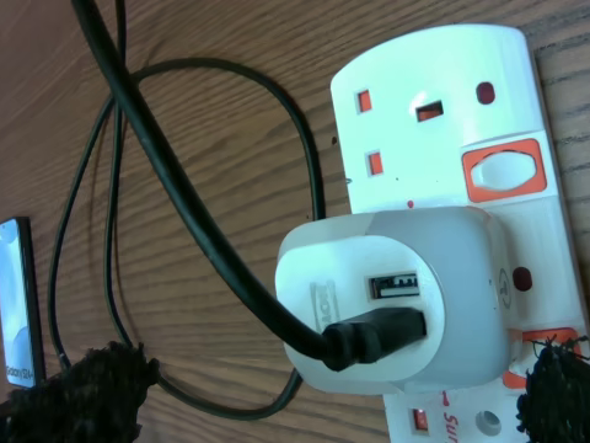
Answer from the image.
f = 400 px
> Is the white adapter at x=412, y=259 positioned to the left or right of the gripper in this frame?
right
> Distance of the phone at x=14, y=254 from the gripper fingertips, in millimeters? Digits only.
412
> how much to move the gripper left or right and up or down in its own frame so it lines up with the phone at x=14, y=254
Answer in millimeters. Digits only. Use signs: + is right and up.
-309, -111
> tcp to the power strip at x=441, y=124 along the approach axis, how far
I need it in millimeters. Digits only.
51
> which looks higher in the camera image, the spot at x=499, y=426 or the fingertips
The fingertips
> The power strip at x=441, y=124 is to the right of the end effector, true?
Yes
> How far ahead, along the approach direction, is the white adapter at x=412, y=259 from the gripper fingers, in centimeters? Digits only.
0.9
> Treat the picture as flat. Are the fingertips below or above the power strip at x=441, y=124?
Below
